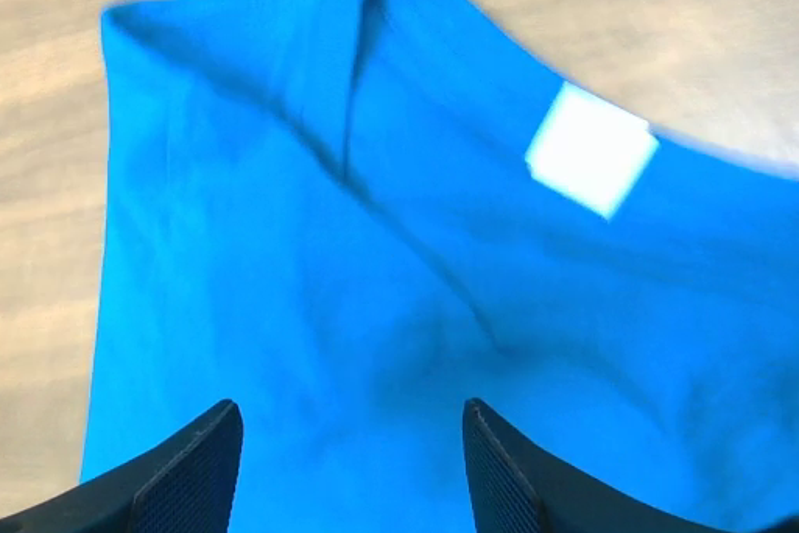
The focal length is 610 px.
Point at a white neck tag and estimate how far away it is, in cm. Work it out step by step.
Pixel: (592, 148)
Opposite edges: (542, 124), (640, 177)
Apparent span = √((640 - 542)² + (177 - 124)²) = 111 px
Physical span ≈ 3.0 cm
Depth = focal length · physical span / apparent span = 610 · 3.0 / 111 = 16.5 cm
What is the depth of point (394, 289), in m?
0.193
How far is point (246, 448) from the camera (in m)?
0.226
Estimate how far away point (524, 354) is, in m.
0.187
